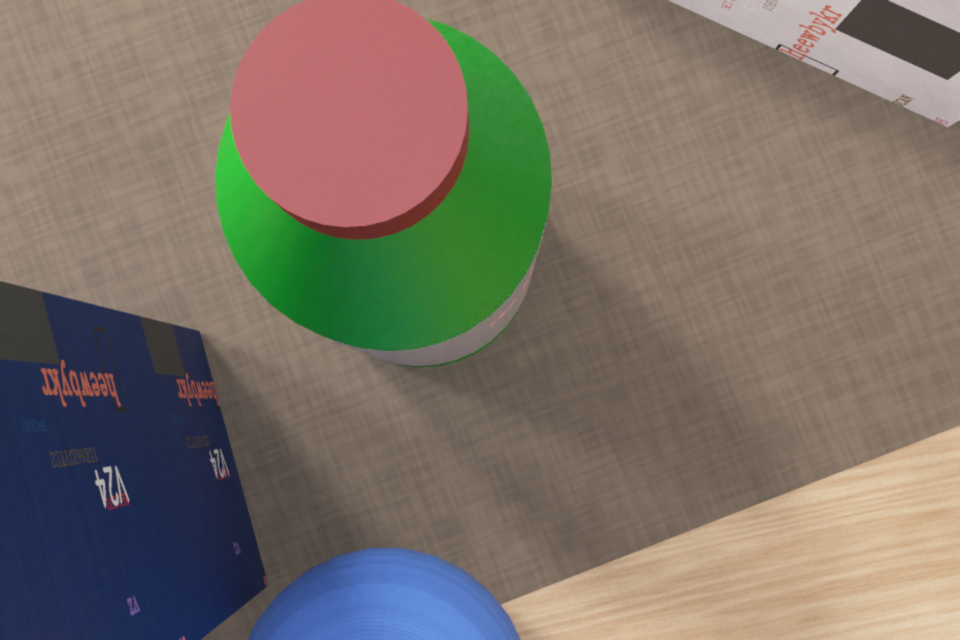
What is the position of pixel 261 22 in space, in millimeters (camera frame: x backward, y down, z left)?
(-343, -76, 56)

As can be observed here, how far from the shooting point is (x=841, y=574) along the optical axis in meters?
0.333

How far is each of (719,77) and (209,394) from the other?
0.151 meters

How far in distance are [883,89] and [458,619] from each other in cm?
16.9

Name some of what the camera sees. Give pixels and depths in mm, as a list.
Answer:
- bottle [376,167]: 167 mm

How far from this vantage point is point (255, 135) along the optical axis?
0.168 meters

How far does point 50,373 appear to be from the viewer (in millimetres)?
212

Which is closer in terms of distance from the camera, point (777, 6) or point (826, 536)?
point (777, 6)

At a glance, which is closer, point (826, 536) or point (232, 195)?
point (232, 195)

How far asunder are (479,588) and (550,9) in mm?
148

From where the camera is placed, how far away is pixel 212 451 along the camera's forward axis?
312 millimetres

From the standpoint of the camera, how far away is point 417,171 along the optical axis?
167 millimetres

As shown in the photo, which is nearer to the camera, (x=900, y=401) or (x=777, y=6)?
(x=777, y=6)

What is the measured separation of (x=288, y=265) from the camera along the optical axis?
0.203 m

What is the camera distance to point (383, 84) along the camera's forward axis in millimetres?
168

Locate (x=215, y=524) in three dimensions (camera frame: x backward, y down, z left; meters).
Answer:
(-0.295, 0.045, 0.058)

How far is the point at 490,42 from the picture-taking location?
342 millimetres

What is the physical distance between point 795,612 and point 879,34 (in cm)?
14.1
